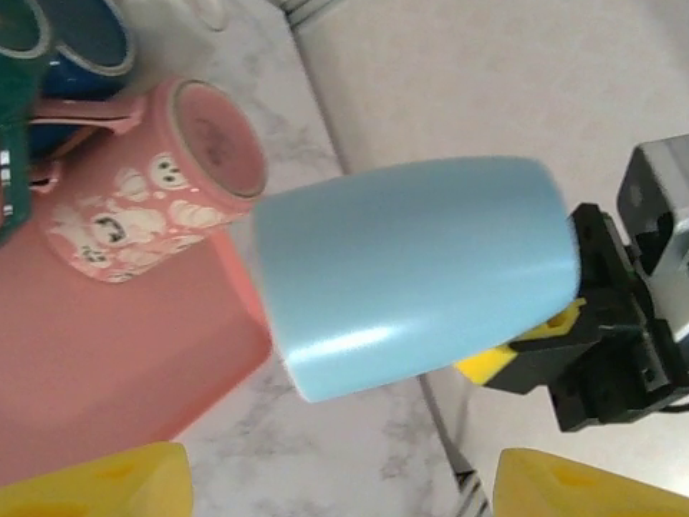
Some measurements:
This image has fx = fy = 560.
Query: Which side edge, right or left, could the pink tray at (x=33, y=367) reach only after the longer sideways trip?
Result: right
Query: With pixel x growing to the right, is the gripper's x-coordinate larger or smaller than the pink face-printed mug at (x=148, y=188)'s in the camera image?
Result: larger
